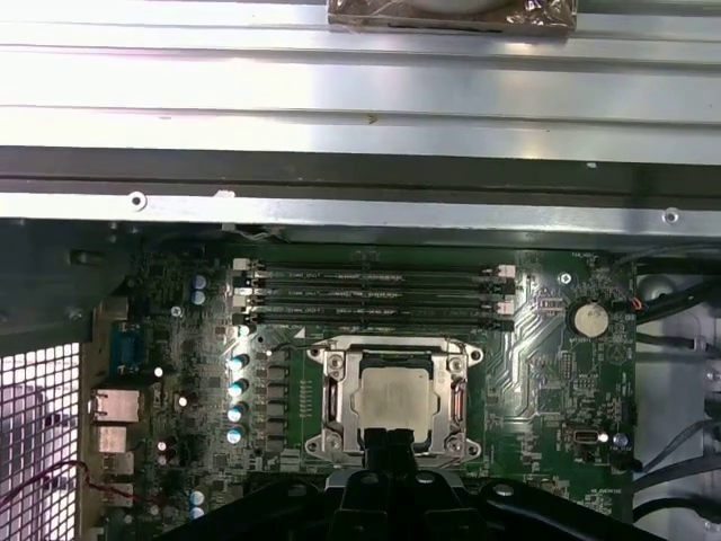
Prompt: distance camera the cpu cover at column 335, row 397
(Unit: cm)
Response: Maybe 25.7 cm.

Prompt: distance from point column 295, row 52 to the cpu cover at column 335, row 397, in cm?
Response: It comes to 22.0 cm.

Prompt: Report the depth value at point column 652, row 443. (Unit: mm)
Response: Approximately 276 mm.

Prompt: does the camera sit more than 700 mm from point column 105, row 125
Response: No.

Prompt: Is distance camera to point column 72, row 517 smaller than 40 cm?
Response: Yes.

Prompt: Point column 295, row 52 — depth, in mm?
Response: Depth: 290 mm.

